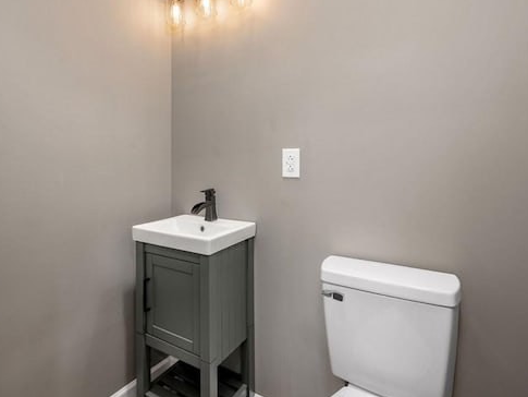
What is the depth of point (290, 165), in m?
1.263
